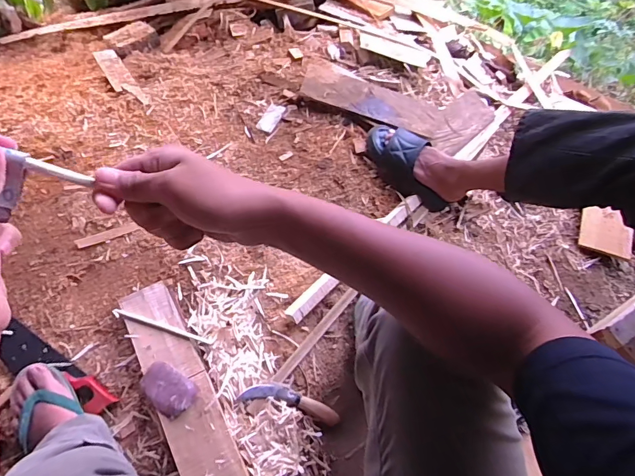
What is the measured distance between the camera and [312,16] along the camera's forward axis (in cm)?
131.5

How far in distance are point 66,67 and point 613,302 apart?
1.489m

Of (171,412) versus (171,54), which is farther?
(171,54)

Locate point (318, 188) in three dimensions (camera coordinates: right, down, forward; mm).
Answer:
(5, -121, 1013)

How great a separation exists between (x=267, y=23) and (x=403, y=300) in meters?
1.216

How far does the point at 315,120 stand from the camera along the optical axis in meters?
1.123

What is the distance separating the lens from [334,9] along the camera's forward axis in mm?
1395

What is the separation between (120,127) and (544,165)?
0.962m

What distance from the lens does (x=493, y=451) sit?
0.385 metres

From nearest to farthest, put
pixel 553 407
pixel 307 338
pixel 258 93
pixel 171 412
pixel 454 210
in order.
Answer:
pixel 553 407, pixel 171 412, pixel 307 338, pixel 454 210, pixel 258 93

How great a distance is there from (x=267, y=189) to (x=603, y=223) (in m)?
0.957

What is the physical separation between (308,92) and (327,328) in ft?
2.072

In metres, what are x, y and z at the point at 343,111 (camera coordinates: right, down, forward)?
(0.072, -0.340, 1.117)

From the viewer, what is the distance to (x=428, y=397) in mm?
399

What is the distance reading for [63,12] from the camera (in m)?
1.393

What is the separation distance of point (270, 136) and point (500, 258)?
65.7 cm

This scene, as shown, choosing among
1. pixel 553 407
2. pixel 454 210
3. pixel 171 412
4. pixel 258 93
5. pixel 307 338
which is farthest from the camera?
pixel 258 93

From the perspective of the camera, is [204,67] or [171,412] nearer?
[171,412]

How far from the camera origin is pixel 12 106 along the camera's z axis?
1043 mm

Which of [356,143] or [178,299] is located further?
[356,143]

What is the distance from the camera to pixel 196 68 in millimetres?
1178

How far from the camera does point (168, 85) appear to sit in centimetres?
113.3

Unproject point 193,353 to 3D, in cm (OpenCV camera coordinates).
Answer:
(-22.7, 21.3, 78.1)
